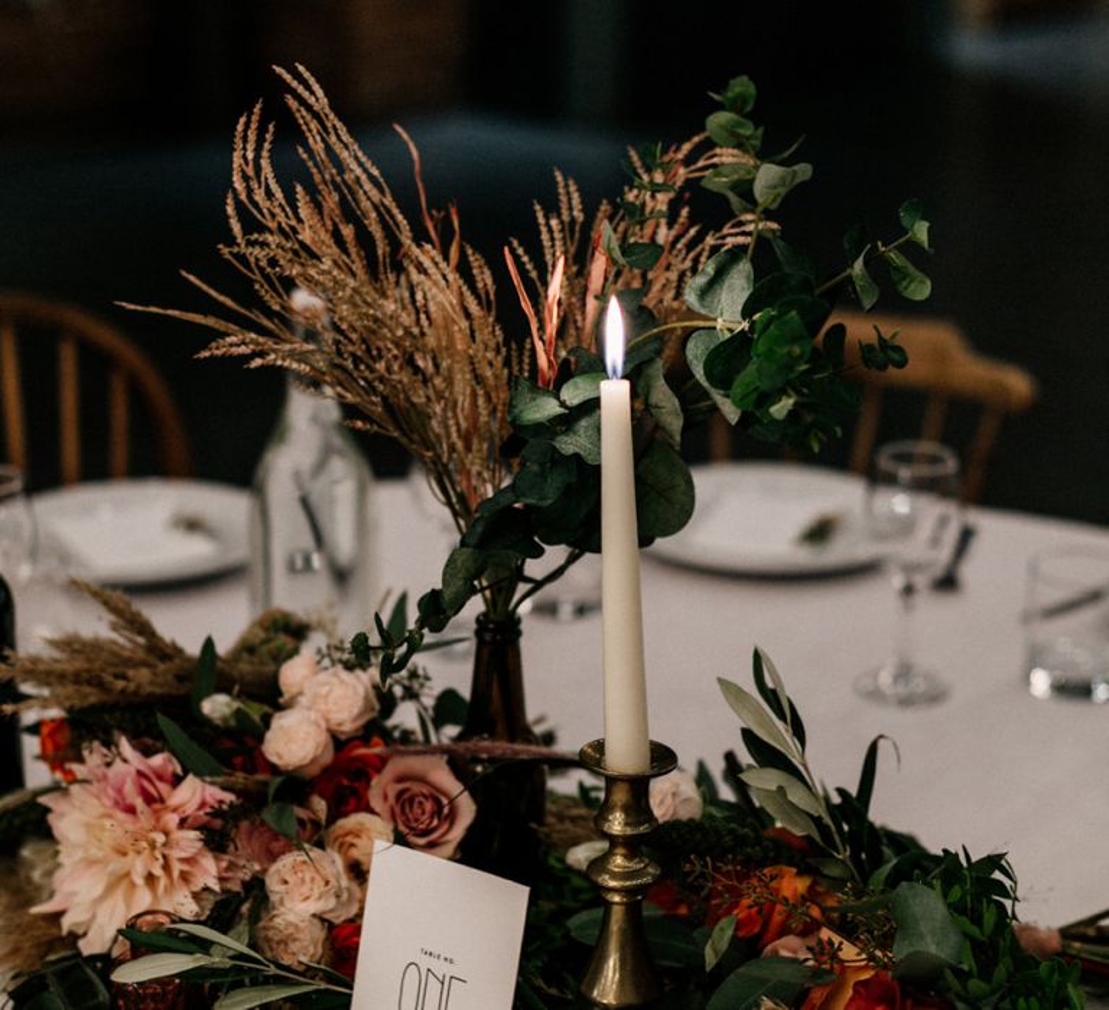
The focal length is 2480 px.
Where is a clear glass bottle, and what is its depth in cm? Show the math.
Position in the image: (314, 515)
Edges: (302, 380), (331, 628)
Size in pixels = √((331 - 302)² + (628 - 380)²) = 250 px
Physical size ≈ 19.8 cm
Distance from the camera = focal length × physical size / size in pixels = 2480 × 19.8 / 250 = 196.4 cm
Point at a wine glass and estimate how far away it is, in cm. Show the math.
Position in the image: (910, 553)
Edges: (901, 703), (919, 440)
Size in pixels = √((919 - 901)² + (703 - 440)²) = 264 px
Physical size ≈ 21.3 cm
Distance from the camera = focal length × physical size / size in pixels = 2480 × 21.3 / 264 = 200.1 cm
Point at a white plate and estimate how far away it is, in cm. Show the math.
Position in the image: (773, 521)
Edges: (651, 547), (859, 518)
Size in pixels = √((859 - 651)² + (547 - 518)²) = 210 px
Physical size ≈ 19.4 cm
Distance from the camera = focal length × physical size / size in pixels = 2480 × 19.4 / 210 = 229.1 cm
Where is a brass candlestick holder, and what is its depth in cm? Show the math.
Position in the image: (623, 882)
Edges: (620, 1006), (651, 740)
Size in pixels = √((651 - 620)² + (1006 - 740)²) = 268 px
Physical size ≈ 14.3 cm
Distance from the camera = focal length × physical size / size in pixels = 2480 × 14.3 / 268 = 132.3 cm
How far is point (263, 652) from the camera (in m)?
1.627
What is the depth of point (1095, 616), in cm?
207.2
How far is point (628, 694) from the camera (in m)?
1.285
